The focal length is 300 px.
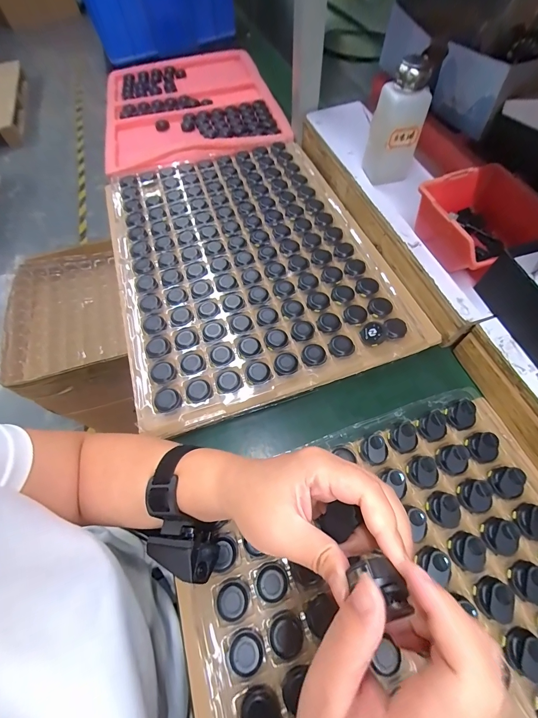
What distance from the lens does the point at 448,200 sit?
38.0cm

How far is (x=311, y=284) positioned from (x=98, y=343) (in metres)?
0.57

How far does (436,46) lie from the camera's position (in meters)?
0.41

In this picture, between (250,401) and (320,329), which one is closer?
(250,401)

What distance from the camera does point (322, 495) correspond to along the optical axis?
187 millimetres

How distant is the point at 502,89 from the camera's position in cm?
37.5

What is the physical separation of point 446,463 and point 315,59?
619 millimetres

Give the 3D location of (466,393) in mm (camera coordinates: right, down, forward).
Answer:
(233, 41, 353)

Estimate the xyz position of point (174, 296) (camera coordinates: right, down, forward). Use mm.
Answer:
(-132, -88, 419)

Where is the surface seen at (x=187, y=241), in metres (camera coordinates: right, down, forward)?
(-0.126, -0.181, 0.462)

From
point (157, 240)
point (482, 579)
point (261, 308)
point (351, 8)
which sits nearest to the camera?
point (482, 579)

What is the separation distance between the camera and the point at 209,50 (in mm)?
837

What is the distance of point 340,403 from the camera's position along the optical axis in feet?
1.19

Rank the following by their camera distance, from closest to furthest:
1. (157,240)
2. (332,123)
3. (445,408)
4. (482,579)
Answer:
(482,579), (445,408), (157,240), (332,123)

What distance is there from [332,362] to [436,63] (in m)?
0.46

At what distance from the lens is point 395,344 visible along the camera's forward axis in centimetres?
36.7

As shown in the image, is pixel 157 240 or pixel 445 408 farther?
pixel 157 240

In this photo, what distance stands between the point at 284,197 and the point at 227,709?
609 millimetres

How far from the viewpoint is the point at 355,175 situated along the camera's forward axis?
0.46 meters

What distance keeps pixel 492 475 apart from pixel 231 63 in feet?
3.24

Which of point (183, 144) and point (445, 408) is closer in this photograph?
point (445, 408)

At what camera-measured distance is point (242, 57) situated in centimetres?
68.3

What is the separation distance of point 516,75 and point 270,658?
26.87 inches
